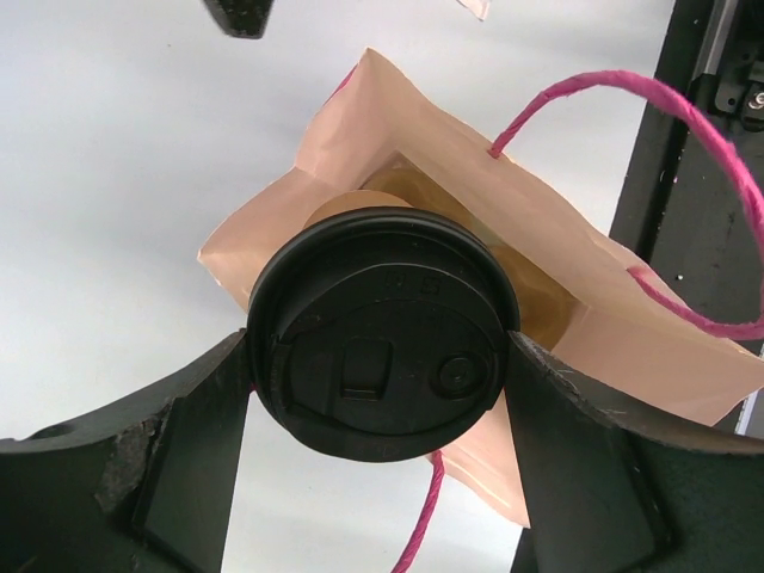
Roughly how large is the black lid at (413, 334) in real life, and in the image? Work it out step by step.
Physical size ≈ 7.6 cm
Opposite edges: (248, 334), (505, 334)
Size in the image = 505 - 248 = 257 px
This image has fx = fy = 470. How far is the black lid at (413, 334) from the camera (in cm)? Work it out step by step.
Distance from the camera = focal length · physical size / size in the image = 470 · 7.6 / 257 = 13.9 cm
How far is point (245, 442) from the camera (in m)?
0.469
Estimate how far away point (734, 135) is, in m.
0.421
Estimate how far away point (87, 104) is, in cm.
47.1
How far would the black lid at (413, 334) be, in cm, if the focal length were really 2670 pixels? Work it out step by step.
Distance from the camera = focal length · physical size / size in the image = 2670 · 7.6 / 257 = 79.0 cm
